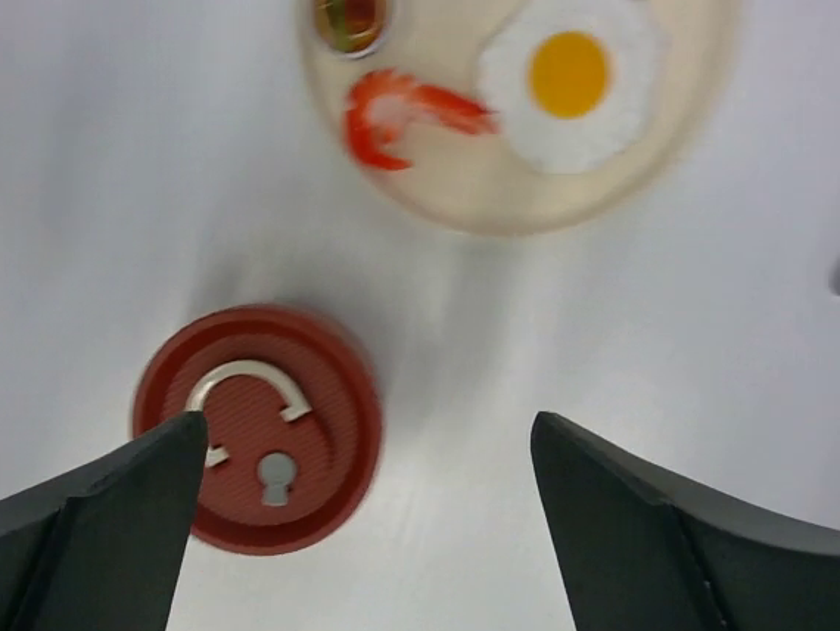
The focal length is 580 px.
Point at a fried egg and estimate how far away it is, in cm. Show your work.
Pixel: (569, 72)
Edges: (478, 83), (655, 83)
Apparent size = 655 − 478 = 177 px
True size ≈ 8.5 cm
Distance = focal length × true size ÷ apparent size = 580 × 8.5 ÷ 177 = 27.9 cm
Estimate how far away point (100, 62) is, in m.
0.298
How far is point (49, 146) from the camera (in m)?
0.306
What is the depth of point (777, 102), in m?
0.283
